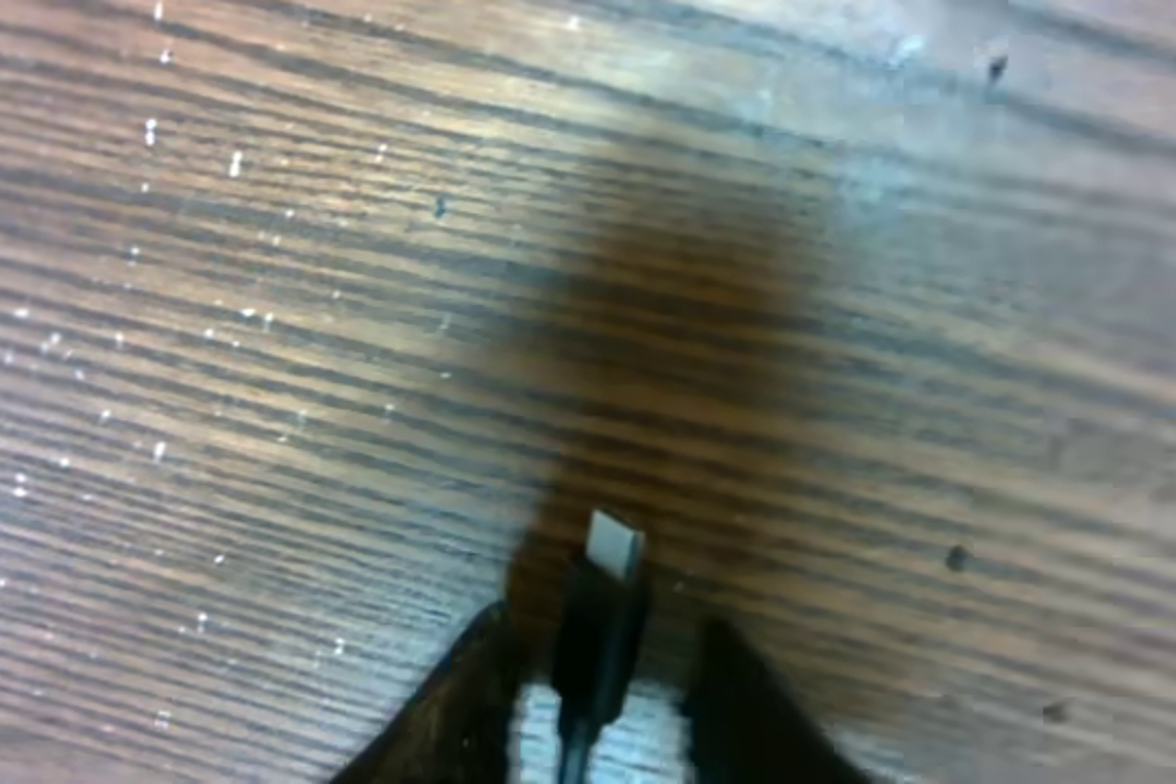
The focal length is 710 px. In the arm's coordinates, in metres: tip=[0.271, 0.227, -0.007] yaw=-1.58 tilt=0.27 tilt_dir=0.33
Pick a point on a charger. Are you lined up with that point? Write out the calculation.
Charger: pixel (595, 634)
Going straight down, the gripper lands at: (618, 641)
Gap right in the picture ≈ -0.004 m
Gap up in the picture ≈ 0.001 m
Picture right, in the arm's axes = (cos(yaw), sin(yaw)) = (cos(-1.58), sin(-1.58)) = (-0.009, -1.000)
Picture up, in the arm's axes = (-sin(yaw), cos(yaw)) = (1.000, -0.009)
Move = gap right · picture right + gap up · picture up = -0.004 · (-0.009, -1.000) + 0.001 · (1.000, -0.009) = (0.001, 0.004) m
Target = tip + move = (0.271, 0.227) + (0.001, 0.004) = (0.272, 0.231) m
Length of the move = √(0.001² + 0.004²) = 0.004 m
Lined up (within 0.02 m)? 0.004 < 0.02, so yes
